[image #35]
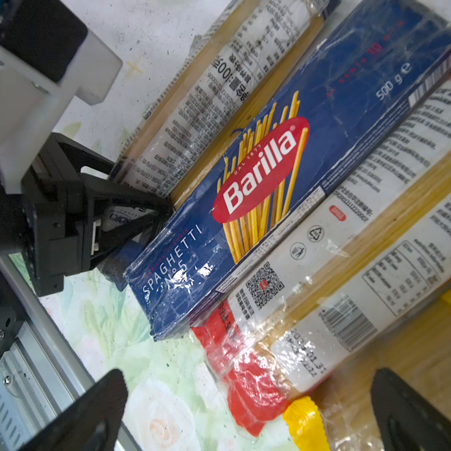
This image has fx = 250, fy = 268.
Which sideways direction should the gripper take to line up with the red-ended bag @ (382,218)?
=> right
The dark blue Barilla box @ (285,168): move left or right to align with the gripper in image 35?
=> left
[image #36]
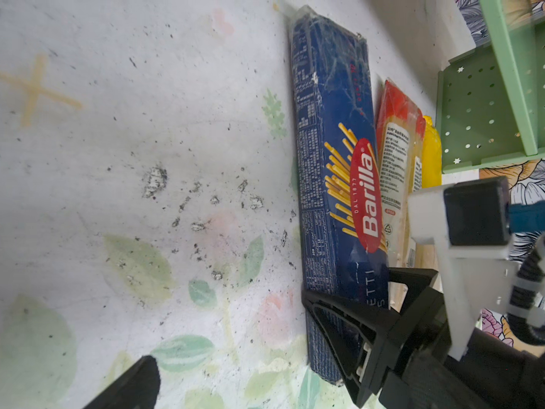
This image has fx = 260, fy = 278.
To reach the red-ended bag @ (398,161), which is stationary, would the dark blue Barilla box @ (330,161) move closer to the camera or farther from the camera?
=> farther
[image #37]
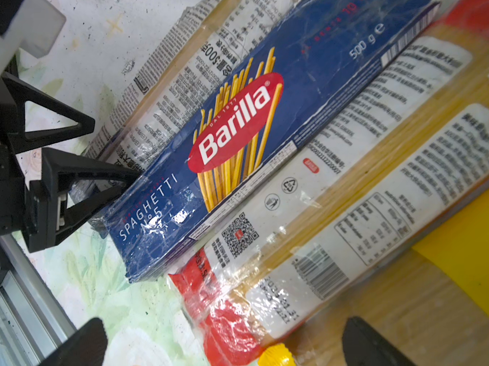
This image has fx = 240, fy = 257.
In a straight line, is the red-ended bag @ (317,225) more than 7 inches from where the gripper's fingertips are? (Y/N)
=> N
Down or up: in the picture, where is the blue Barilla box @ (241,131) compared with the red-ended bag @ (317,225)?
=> up
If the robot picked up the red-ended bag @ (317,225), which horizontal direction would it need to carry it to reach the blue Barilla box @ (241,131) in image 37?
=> left
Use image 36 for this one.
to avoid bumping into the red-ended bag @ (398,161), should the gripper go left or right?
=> left
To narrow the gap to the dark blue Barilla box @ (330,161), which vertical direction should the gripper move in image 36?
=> up
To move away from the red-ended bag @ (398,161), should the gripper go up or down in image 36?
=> down
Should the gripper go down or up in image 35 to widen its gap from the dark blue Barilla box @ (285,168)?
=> down
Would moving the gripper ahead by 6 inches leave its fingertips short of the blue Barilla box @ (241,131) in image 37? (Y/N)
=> N
